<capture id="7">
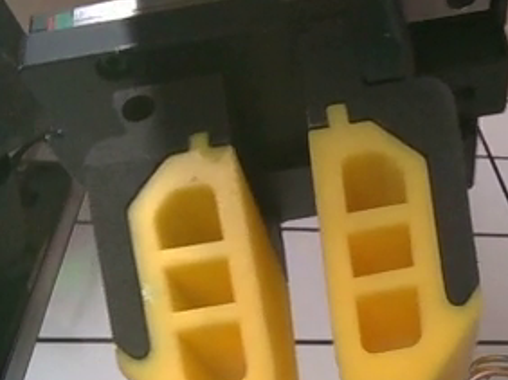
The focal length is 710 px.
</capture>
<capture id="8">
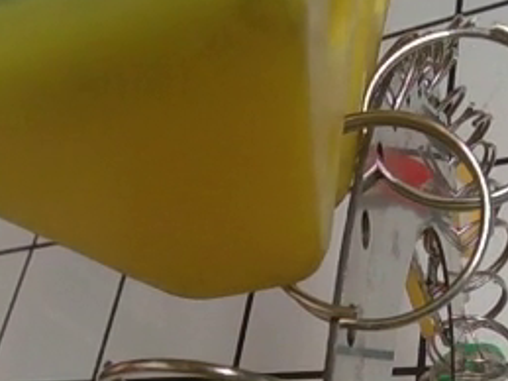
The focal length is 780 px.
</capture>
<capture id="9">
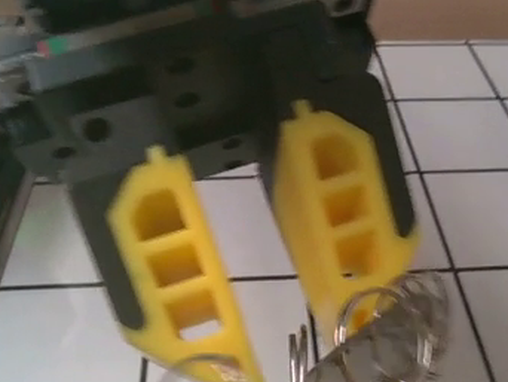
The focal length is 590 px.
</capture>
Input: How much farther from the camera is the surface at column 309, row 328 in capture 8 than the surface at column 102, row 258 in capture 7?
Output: 24 centimeters
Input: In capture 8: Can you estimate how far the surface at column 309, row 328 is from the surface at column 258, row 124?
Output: 32 centimeters
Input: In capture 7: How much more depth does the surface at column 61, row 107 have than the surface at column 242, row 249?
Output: 2 centimeters
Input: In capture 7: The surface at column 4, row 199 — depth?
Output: 39 centimeters
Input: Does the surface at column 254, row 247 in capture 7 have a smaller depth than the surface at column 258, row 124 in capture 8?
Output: no
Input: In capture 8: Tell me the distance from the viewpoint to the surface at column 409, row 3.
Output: 45 centimeters
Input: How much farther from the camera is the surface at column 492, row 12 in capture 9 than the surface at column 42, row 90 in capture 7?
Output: 50 centimeters
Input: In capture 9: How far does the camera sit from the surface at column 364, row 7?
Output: 16 centimeters
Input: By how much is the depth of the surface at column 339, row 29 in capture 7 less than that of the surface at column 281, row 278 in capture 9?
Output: 25 centimeters
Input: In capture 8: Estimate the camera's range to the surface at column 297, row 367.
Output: 35 centimeters
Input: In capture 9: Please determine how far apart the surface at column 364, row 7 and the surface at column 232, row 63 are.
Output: 4 centimeters
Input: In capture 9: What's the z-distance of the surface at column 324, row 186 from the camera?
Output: 14 centimeters
